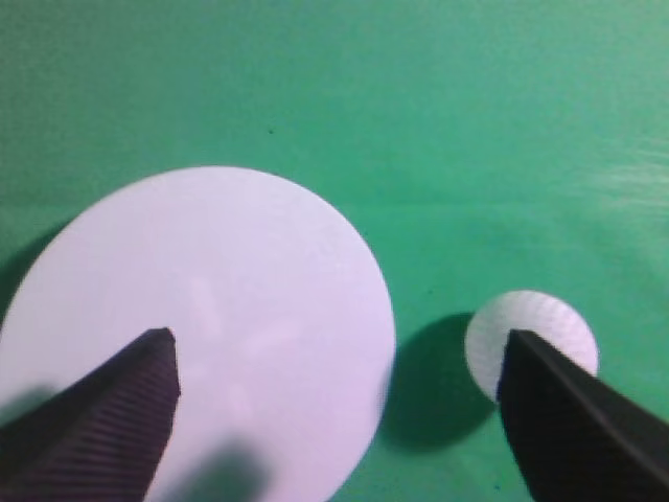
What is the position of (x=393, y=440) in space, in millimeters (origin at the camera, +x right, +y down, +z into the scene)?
(21, 73, 182)

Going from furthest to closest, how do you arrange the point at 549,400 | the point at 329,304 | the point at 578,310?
the point at 578,310, the point at 329,304, the point at 549,400

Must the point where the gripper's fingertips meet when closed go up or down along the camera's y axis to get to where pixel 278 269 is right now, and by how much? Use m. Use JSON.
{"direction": "up", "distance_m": 0.020}

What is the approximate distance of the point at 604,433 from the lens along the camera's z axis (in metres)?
0.079

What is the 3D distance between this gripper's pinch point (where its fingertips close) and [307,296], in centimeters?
5.6

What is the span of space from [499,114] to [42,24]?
6.44 inches

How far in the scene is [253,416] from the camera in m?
0.167

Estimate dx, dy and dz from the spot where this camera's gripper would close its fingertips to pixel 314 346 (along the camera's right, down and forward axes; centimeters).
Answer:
(-0.9, 0.7, 5.4)

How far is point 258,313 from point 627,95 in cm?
17.3

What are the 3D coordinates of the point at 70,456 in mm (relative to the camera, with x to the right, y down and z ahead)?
(-37, 32, 74)

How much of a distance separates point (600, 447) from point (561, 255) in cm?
13.3

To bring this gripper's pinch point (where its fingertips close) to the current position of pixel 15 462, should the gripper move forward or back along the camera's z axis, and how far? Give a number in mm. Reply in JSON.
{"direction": "back", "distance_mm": 54}

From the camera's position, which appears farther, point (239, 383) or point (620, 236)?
point (620, 236)

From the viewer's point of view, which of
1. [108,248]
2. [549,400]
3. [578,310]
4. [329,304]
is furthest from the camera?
[578,310]

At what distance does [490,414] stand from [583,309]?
5.6cm

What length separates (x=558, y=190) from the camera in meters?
0.204

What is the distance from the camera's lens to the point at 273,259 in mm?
171

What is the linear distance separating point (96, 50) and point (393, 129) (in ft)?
0.343

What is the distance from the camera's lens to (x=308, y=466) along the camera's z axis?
171mm

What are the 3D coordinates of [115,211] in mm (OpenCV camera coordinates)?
(-66, -7, 156)

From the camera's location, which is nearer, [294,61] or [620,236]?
[294,61]

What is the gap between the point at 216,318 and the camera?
6.51 inches

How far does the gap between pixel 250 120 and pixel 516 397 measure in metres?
0.123

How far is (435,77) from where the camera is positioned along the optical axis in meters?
0.197

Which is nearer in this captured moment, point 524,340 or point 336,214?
point 524,340

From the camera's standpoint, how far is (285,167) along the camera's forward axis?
182 millimetres

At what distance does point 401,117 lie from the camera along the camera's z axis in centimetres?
19.3
